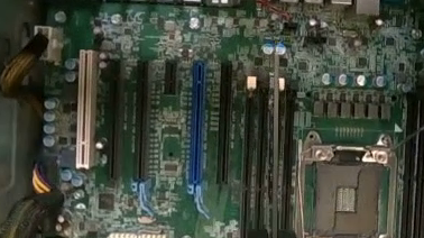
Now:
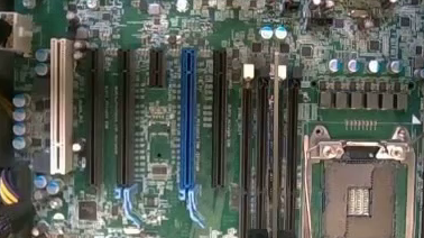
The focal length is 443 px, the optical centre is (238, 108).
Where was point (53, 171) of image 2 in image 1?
[78, 165]
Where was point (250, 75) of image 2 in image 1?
[253, 86]
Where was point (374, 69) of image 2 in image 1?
[361, 82]
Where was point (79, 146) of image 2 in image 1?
[101, 144]
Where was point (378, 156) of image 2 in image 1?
[364, 159]
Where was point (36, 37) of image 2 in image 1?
[66, 48]
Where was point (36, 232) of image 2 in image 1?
[61, 219]
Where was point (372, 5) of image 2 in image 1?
[361, 26]
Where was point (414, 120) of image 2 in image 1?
[396, 129]
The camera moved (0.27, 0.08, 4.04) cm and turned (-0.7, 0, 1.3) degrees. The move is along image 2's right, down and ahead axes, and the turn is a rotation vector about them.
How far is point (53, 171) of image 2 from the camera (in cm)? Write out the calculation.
Same point in image 1: (78, 165)
Lens distortion: small
With the camera's turn undone = (78, 165) rotated by (0.7, 0, -1.3) degrees = (80, 163)
Disparity in x = 80 - 53 = 27 px
Pixels from centre = 80 - 238 = -158 px
Depth = (focal length * move right - pixels from centre * move ahead) / disparity = (443 * 0.27 - (-158) * 4.04) / 27 = (119.61 - (-638.32)) / 27 = 757.93 / 27 = 28.1 cm
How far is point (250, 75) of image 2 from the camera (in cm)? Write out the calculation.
Same point in image 1: (253, 86)
Lens distortion: small
With the camera's turn undone = (253, 86) rotated by (0.7, 0, -1.3) degrees = (252, 80)
Disparity in y = 80 - 75 = 5 px, too small to triangulate
Depth: about 27.7 cm
